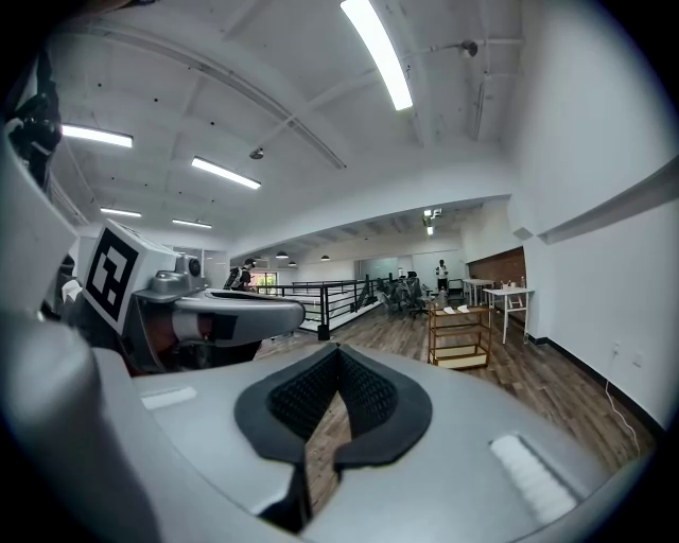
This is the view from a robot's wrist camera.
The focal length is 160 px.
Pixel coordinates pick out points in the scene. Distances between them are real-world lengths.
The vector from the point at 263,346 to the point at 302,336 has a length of 0.79 m.
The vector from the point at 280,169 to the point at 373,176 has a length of 2.11 m.
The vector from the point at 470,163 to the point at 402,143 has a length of 1.22 m.
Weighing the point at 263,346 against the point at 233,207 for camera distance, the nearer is the point at 263,346.
